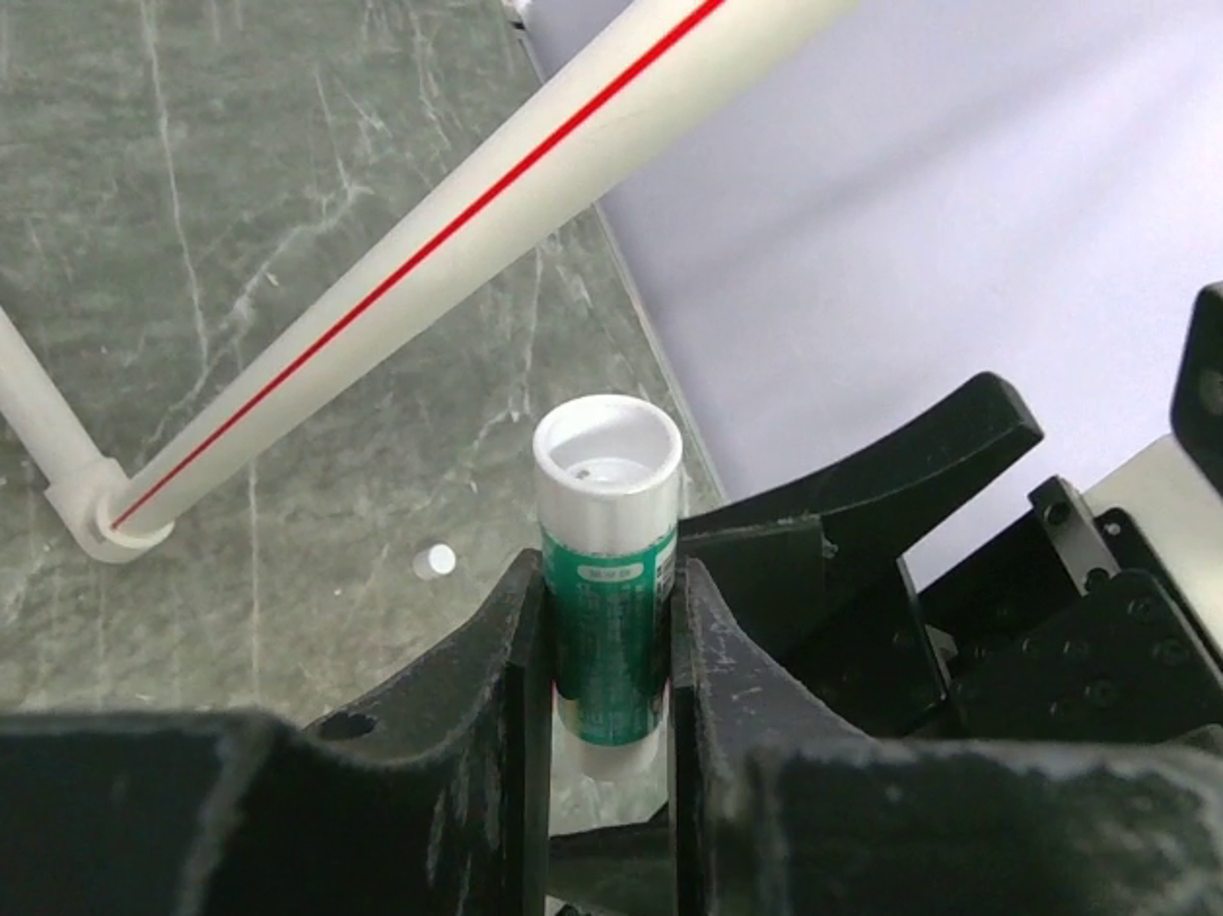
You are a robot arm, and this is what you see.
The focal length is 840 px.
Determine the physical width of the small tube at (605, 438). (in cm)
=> About 1.7 cm.
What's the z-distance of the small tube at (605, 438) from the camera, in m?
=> About 0.113 m.
